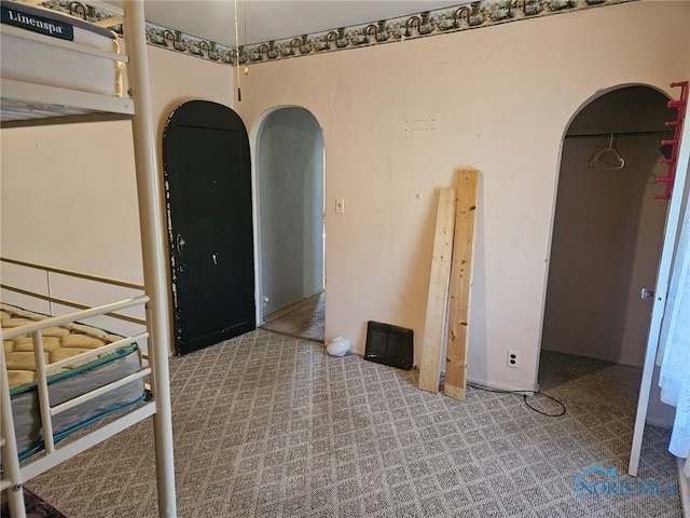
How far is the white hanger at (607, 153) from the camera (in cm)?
321.5
